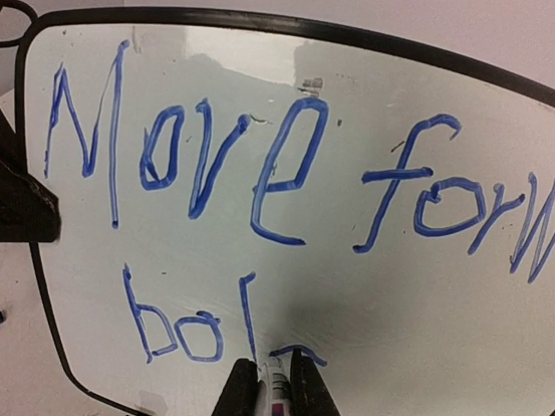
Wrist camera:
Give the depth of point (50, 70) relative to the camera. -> approximately 10.6 centimetres
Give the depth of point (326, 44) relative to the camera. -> approximately 9.5 centimetres
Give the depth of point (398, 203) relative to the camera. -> approximately 10.8 centimetres
